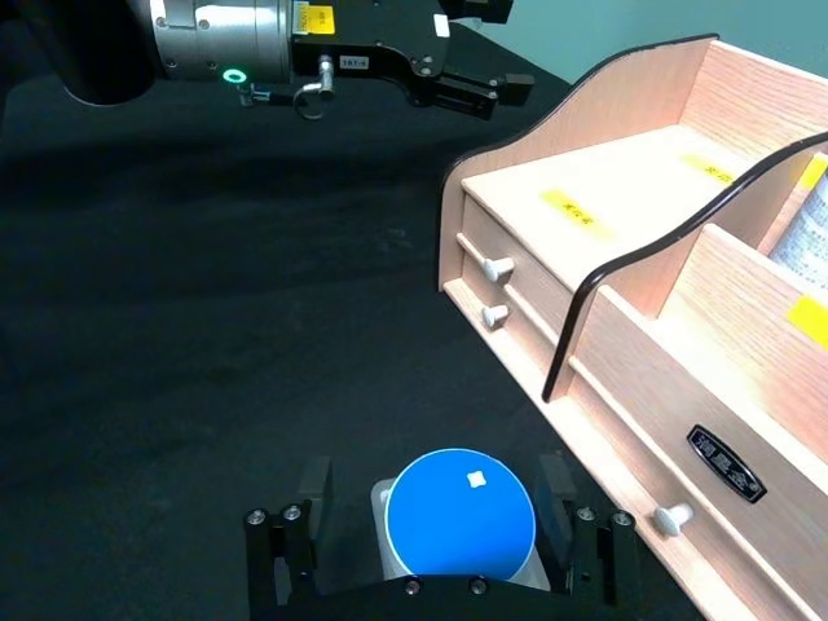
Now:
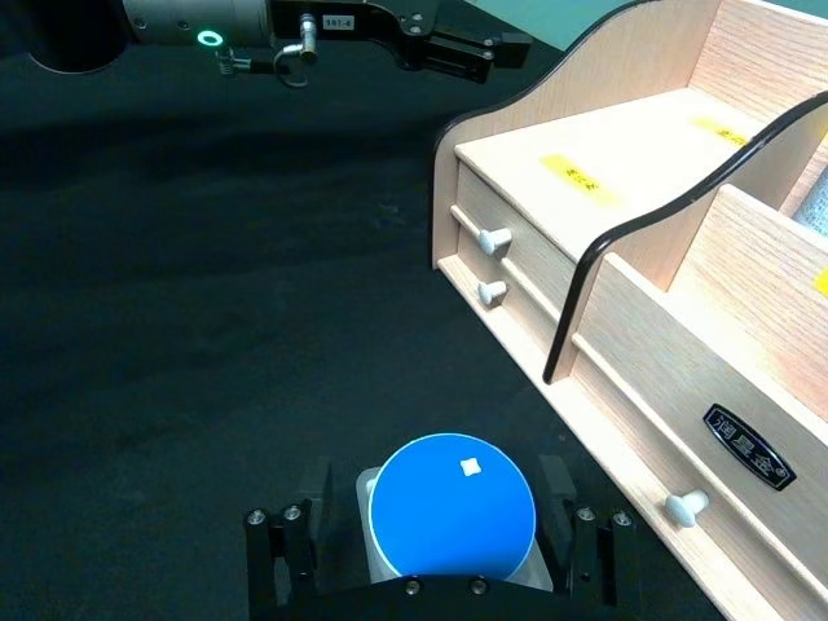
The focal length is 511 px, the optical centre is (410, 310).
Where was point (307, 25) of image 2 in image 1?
[325, 65]
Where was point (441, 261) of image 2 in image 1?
[447, 285]
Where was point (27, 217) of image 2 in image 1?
[54, 237]
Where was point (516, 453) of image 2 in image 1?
[517, 467]
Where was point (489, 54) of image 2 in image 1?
[494, 94]
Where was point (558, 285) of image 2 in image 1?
[556, 311]
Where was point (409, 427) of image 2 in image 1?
[417, 441]
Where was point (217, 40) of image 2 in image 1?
[241, 78]
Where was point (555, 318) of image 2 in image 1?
[554, 342]
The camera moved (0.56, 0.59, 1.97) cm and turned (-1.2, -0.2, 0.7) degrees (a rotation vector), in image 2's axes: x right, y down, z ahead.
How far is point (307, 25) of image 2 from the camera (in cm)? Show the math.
In image 1: (325, 65)
Lens distortion: small
Without the rotation = (325, 65) rotated by (1.2, 0.2, -0.7) degrees = (323, 53)
Disparity in y = 53 - 25 = 28 px
Pixels from centre = 53 - 310 = -257 px
Depth = (focal length × move down - pixels from centre × move ahead) / disparity = (511 × 0.59 - (-257) × 1.97) / 28 = (301.49 - (-506.29)) / 28 = 807.78 / 28 = 28.8 cm
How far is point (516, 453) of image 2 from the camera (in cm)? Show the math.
In image 1: (517, 467)
Lens distortion: small
Without the rotation = (517, 467) rotated by (1.2, 0.2, -0.7) degrees = (520, 454)
Disparity in x = 520 - 516 = 4 px, too small to triangulate
Depth by eye ≈ 23.7 cm
